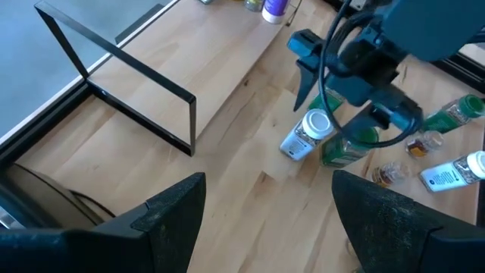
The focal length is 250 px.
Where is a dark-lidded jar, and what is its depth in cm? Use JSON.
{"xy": [465, 108], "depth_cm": 44.6}
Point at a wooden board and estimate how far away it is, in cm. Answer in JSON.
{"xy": [202, 45], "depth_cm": 45.1}
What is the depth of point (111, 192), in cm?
36.6
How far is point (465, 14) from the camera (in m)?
0.161
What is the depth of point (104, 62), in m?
0.413
